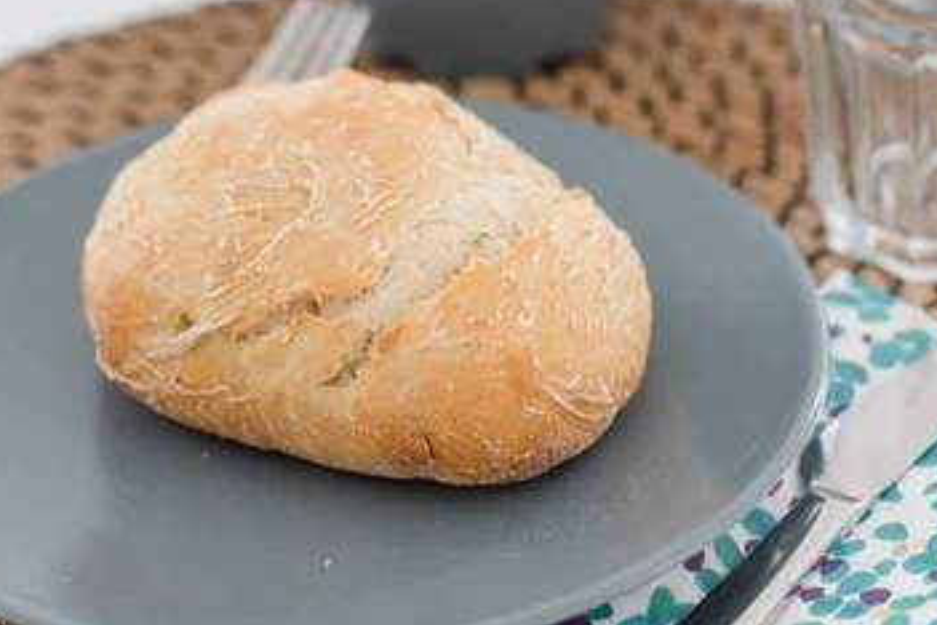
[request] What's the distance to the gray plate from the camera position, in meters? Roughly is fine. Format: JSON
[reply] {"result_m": 0.54}
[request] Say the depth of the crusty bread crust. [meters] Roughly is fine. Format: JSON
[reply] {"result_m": 0.55}
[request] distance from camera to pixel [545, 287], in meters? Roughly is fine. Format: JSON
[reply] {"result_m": 0.55}
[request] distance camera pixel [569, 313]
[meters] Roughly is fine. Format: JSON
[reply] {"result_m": 0.55}
